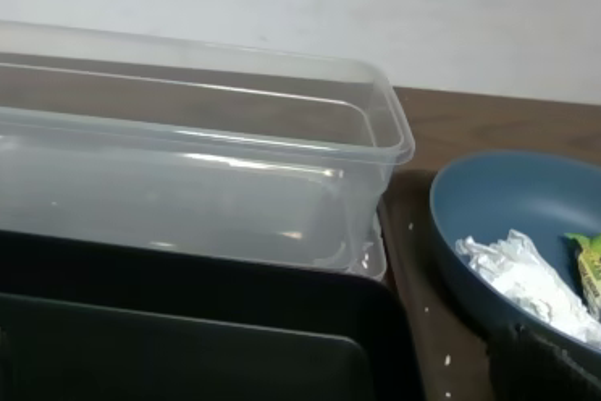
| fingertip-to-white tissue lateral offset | Right by 154 millimeters |
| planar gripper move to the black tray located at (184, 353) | Left by 33 millimeters; down by 145 millimeters |
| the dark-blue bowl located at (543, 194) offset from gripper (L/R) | Right by 231 millimeters |
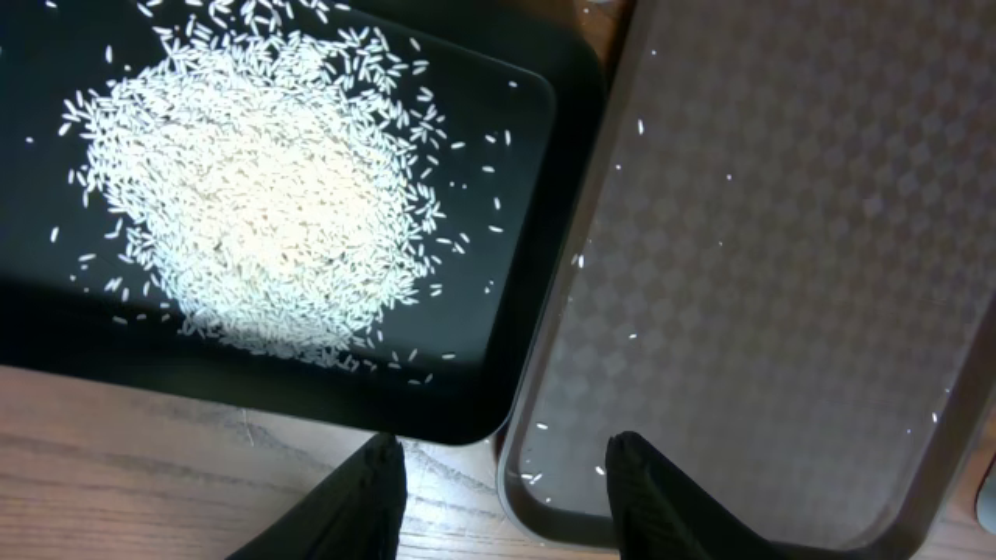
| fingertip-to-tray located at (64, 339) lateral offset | Left by 190 millimeters |
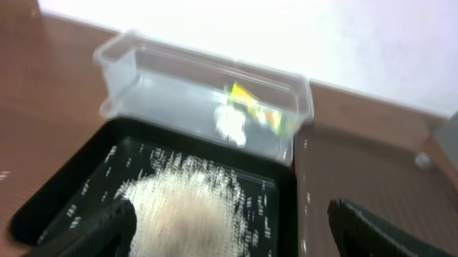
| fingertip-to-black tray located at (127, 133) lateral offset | Left by 151 millimeters |
